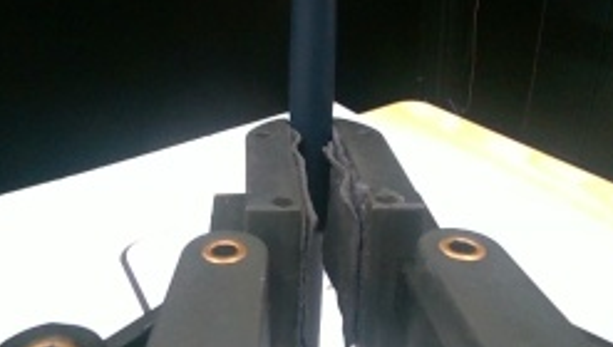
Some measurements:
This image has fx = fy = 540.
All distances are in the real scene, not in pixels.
From point (x=447, y=92), how far is point (x=375, y=263)?
139.4 cm.
Give the depth of point (x=606, y=224) relative to the camera.
36.7 cm.
For point (x=63, y=278) and point (x=375, y=263), how much farther from the camera is the first?
22.5 cm.
